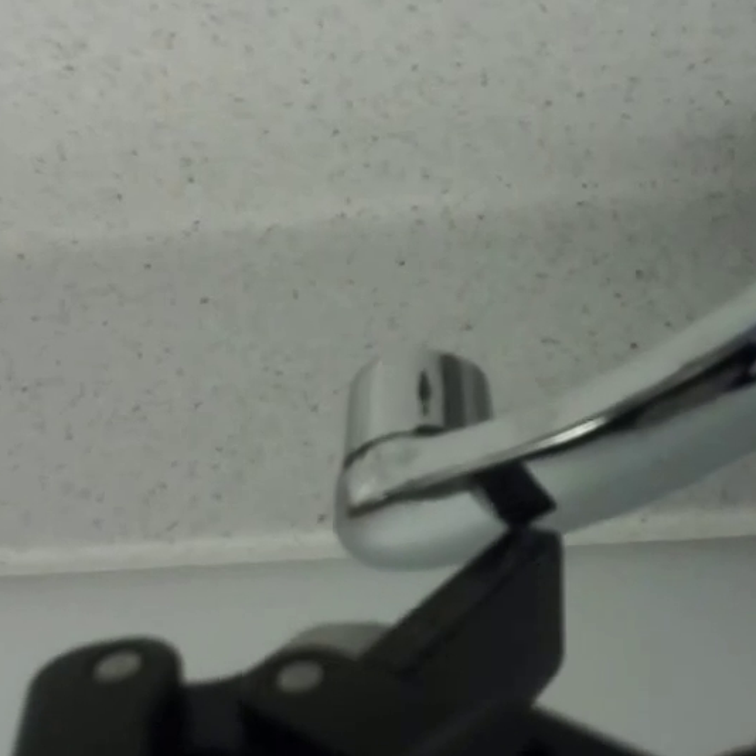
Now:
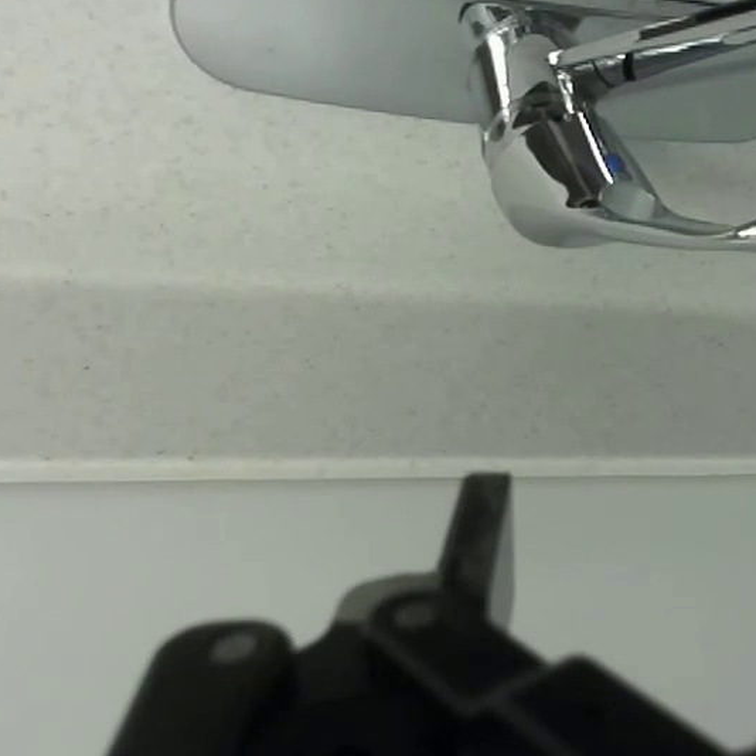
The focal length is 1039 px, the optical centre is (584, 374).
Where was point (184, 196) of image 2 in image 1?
out of view
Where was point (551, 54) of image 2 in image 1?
out of view
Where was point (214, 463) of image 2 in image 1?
out of view
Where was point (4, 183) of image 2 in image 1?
[487, 62]
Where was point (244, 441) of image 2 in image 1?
out of view
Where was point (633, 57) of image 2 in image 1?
out of view
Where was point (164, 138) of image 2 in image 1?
out of view
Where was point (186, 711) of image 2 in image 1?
on the gripper
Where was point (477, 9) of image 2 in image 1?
out of view
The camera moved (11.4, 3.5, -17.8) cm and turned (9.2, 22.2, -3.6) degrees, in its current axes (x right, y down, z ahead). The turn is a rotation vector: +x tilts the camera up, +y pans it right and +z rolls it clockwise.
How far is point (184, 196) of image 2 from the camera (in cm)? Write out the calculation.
Same point in image 1: out of view, so can't triangulate
Depth ≈ 43.6 cm
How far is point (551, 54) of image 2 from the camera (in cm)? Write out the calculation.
Same point in image 1: out of view, so can't triangulate
Depth ≈ 37.8 cm
